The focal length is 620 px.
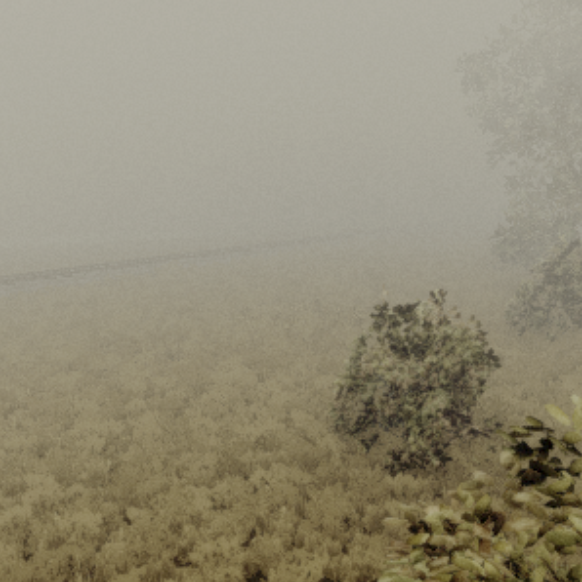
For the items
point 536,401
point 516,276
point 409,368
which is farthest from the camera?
point 516,276

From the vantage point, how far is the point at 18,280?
3122 cm

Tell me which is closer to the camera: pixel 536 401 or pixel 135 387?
pixel 536 401

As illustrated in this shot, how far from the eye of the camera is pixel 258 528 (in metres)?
8.09

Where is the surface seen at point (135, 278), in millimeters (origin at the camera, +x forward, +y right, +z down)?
(32764, -8025, -388)

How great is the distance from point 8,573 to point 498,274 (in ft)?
97.4

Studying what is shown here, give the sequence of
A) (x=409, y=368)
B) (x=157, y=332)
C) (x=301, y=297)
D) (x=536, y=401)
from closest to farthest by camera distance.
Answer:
(x=409, y=368)
(x=536, y=401)
(x=157, y=332)
(x=301, y=297)

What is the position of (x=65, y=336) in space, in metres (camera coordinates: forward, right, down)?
(20.43, -7.35, 1.65)

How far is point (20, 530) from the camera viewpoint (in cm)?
828

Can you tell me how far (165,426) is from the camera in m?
12.4

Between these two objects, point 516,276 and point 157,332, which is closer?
point 157,332

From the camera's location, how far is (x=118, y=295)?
27.0 m

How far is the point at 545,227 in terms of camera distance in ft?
97.5

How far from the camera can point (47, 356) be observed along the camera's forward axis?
1700cm

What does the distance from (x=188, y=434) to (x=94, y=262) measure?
30.0m

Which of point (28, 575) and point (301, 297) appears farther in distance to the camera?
point (301, 297)

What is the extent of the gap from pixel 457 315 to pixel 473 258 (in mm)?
30626

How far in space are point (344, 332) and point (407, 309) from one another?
952 cm

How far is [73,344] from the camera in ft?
59.0

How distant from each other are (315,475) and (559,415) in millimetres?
6985

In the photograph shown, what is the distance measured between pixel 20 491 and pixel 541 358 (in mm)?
13154

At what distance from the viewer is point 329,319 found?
70.9 feet

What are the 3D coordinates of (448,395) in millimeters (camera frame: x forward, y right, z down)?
(10127, 2592, 1789)
